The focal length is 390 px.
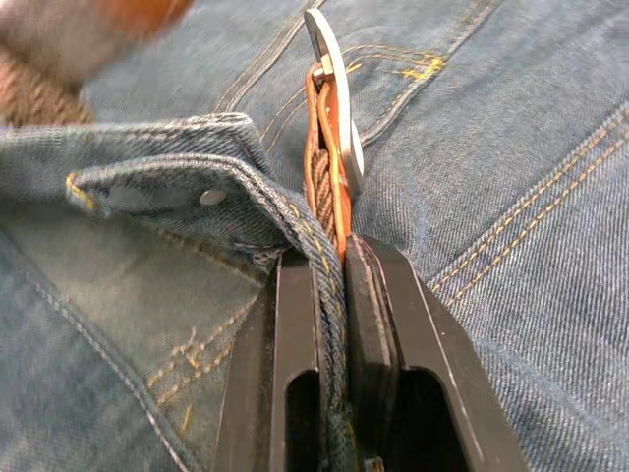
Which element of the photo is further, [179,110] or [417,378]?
[179,110]

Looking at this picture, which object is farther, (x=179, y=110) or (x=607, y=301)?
(x=179, y=110)

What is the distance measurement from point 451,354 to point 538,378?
0.045 m

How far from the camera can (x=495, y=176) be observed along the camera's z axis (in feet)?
0.410

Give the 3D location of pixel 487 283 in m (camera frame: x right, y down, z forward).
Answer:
(0.047, 0.014, 0.105)

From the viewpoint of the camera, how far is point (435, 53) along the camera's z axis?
16.2cm

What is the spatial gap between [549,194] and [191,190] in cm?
10.5

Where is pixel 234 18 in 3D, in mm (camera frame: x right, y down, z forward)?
(-47, -127, 228)

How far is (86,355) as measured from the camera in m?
0.117

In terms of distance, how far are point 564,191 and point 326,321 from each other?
0.308 feet

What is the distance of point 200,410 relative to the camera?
0.098 m

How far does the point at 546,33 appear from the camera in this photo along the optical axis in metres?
0.149

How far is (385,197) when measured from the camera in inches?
4.95

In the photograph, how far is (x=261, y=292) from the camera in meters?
0.070

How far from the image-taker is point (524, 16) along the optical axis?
155mm

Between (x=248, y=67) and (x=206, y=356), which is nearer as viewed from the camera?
(x=206, y=356)

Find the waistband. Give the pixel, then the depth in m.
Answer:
(187, 187), 0.089 m

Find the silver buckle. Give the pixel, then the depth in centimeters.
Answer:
(344,107), 9.7 centimeters
